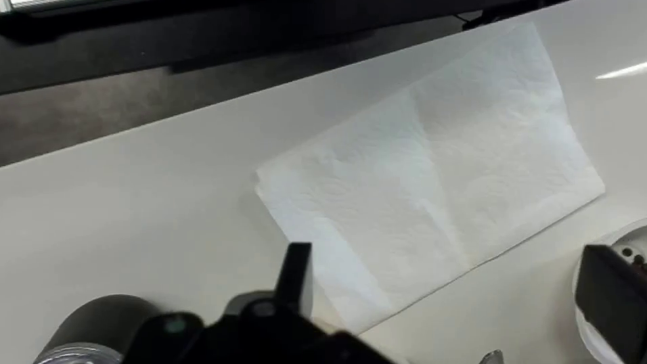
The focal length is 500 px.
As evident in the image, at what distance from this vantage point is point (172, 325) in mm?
106

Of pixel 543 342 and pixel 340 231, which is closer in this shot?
pixel 340 231

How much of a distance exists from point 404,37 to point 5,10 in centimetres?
89.7

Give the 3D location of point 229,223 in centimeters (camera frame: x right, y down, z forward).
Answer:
(-8.3, 3.7, 44.4)

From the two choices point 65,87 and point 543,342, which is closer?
point 543,342

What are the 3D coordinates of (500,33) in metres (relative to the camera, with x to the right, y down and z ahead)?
(0.158, -0.132, 0.441)

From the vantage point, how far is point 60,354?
329mm

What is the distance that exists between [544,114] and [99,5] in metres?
0.388

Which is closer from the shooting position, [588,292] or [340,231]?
[588,292]

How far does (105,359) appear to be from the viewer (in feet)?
1.094

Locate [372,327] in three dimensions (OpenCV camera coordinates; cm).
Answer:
(4.7, 14.0, 46.7)

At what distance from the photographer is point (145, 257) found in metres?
0.443

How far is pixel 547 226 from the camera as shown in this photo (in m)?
0.472

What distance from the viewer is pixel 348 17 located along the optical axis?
448 millimetres

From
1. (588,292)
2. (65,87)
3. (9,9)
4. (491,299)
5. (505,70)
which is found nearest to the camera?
(588,292)

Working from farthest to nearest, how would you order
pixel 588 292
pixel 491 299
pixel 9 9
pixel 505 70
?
1. pixel 491 299
2. pixel 505 70
3. pixel 9 9
4. pixel 588 292

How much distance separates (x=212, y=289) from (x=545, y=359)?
34.2 cm

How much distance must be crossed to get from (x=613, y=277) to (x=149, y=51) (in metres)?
0.405

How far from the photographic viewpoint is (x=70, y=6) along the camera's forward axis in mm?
398

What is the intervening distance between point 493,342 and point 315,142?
0.876 ft

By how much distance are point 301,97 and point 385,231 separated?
141mm

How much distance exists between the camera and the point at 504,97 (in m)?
0.448

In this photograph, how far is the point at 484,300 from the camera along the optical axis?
18.72 inches
